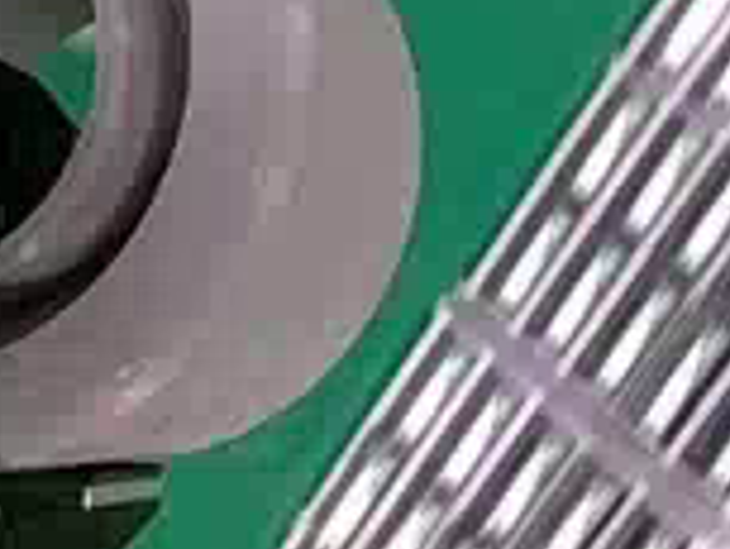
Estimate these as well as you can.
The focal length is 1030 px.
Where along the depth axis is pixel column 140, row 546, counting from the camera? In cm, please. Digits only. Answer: 59.0
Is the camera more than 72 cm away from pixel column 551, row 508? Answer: No
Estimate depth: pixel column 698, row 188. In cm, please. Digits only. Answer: 53.3
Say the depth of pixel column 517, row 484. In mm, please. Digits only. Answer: 551
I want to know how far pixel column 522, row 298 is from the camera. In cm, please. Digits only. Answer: 58.7
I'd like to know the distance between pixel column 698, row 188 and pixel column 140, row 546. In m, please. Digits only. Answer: 0.362
